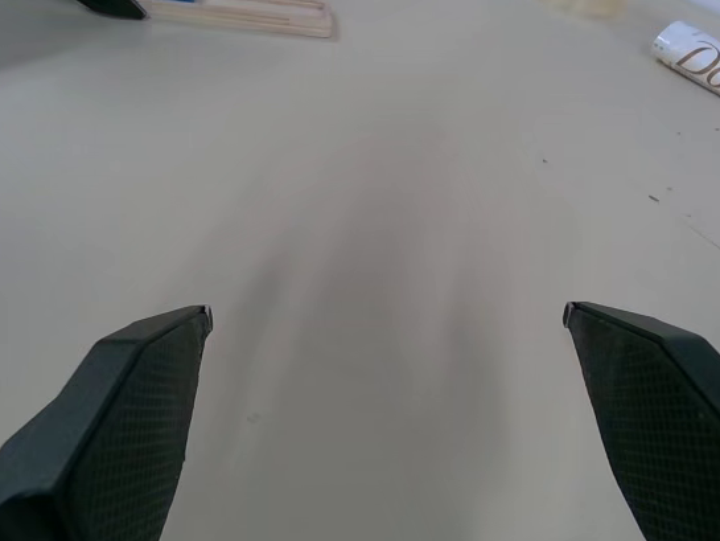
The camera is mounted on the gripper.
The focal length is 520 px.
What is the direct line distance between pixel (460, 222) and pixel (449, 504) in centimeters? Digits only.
13.8
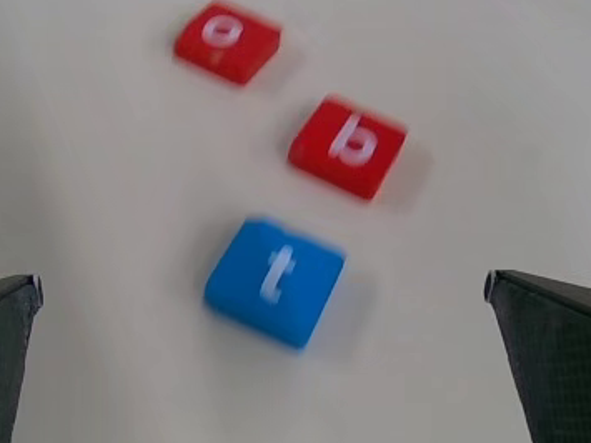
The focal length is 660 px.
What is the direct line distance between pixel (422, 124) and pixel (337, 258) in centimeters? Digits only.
7.3
